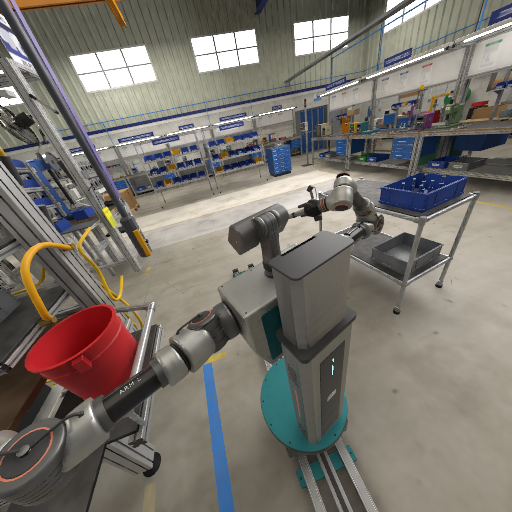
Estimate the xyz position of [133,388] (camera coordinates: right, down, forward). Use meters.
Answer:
(-0.273, 0.296, 0.438)

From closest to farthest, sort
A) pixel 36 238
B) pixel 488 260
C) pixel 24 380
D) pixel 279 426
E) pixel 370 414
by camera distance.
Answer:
pixel 24 380, pixel 36 238, pixel 279 426, pixel 370 414, pixel 488 260

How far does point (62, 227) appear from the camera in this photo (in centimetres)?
225.8

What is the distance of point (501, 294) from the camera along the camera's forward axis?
154.7 centimetres

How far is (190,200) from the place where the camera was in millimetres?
6130

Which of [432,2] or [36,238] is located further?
[432,2]

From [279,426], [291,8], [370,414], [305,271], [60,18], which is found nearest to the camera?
[305,271]

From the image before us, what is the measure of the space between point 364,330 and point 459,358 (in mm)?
530

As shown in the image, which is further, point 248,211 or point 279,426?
point 248,211

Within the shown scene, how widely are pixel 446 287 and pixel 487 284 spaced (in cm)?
30.0

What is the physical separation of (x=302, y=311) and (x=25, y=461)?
54.0 centimetres

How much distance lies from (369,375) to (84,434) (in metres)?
1.436

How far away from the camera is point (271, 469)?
991mm

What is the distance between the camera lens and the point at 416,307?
1591 mm

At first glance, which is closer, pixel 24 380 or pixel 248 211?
pixel 24 380

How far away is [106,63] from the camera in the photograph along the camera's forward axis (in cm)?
669.2

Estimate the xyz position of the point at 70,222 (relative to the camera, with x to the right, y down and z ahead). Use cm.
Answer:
(-236.2, -42.7, 250.1)

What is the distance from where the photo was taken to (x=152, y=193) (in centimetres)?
852.7

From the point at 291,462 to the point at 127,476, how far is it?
35.30 inches

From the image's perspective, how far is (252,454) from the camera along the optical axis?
1.050 meters

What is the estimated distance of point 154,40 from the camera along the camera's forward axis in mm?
6786

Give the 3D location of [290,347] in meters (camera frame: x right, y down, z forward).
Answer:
(0.091, 0.242, 0.520)

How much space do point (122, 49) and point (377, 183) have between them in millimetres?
9750
